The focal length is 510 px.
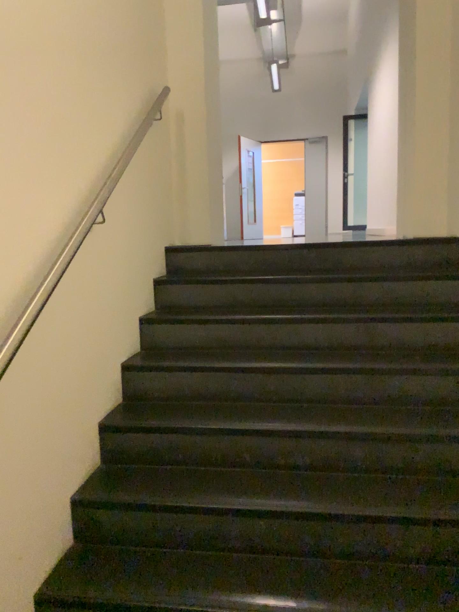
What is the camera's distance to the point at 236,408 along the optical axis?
2123 mm

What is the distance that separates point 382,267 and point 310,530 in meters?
1.47

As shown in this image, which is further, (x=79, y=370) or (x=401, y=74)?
(x=401, y=74)

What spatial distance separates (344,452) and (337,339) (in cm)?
60

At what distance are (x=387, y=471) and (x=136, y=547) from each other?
912mm

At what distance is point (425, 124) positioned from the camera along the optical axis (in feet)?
9.71

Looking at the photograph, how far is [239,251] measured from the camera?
9.58 ft

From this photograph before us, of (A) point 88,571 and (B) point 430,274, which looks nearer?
(A) point 88,571

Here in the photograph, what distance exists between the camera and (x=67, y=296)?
5.66ft

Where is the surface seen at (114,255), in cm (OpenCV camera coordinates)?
(-49, -19, 219)

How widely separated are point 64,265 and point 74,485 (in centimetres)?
77

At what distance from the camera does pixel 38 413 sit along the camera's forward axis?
152 centimetres

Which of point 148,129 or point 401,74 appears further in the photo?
point 401,74

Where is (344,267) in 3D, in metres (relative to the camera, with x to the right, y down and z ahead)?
(0.62, -0.17, 2.71)

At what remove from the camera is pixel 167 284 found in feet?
9.14

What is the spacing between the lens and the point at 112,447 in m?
1.99

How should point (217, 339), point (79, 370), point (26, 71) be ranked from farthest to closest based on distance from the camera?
point (217, 339) → point (79, 370) → point (26, 71)

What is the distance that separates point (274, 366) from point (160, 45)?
6.79 feet

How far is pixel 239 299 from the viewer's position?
2605 mm

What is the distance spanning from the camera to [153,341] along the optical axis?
2447 millimetres

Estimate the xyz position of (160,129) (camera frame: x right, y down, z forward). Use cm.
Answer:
(-38, -95, 284)

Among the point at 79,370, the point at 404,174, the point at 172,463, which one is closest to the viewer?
the point at 79,370

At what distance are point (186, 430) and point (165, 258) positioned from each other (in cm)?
121
